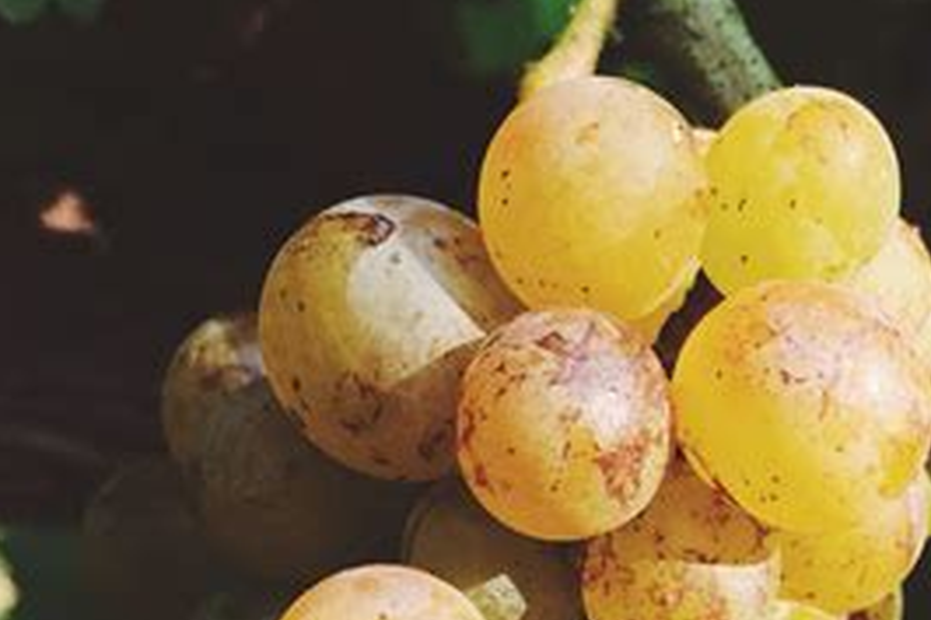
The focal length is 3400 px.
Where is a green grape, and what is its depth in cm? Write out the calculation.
Location: (379, 331)
Edge pixels: (365, 471), (393, 197)
Span in pixels = √((393 − 365)² + (471 − 197)²) = 275 px
Actual span ≈ 1.7 cm
Depth = focal length × actual span ÷ span in pixels = 3400 × 1.7 ÷ 275 = 21.0 cm
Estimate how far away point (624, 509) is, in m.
0.21
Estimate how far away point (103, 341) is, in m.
0.30
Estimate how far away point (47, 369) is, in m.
0.30
